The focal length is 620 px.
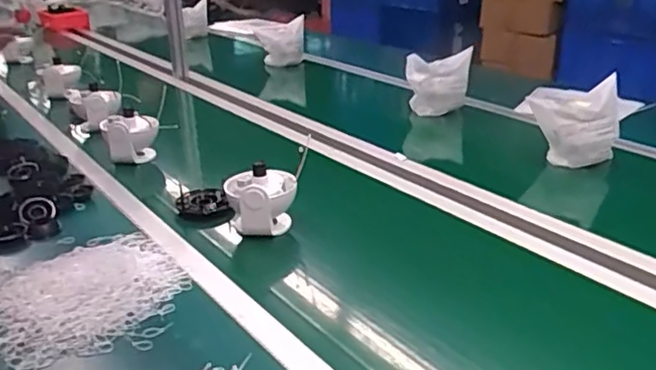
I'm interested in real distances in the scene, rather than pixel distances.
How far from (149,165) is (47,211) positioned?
0.299m

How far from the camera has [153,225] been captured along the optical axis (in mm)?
1052

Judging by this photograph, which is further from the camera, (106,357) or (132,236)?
(132,236)

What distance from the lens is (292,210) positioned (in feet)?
3.306

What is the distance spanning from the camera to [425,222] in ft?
3.325

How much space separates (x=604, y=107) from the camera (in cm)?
117.3

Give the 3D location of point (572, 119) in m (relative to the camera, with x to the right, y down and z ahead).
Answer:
(0.468, -0.124, 1.185)

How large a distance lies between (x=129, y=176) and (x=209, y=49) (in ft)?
3.932

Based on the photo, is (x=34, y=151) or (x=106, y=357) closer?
(x=106, y=357)

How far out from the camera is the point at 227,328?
2.558ft

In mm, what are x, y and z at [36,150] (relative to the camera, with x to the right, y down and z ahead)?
(-601, -71, 1277)

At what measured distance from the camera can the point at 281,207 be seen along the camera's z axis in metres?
0.981

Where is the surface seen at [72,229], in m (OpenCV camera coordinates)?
(-0.423, 0.074, 1.027)

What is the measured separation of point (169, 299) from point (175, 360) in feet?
0.414

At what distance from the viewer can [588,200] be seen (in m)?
1.260

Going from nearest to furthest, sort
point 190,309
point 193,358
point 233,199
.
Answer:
point 193,358 → point 190,309 → point 233,199

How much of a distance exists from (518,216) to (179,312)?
0.589 m

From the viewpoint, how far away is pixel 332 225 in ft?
3.267

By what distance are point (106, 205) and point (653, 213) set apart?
3.412 ft

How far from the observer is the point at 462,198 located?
1138 millimetres

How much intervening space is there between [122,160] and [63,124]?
0.423m

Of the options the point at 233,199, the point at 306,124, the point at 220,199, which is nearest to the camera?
the point at 233,199

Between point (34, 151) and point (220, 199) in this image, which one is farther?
point (34, 151)
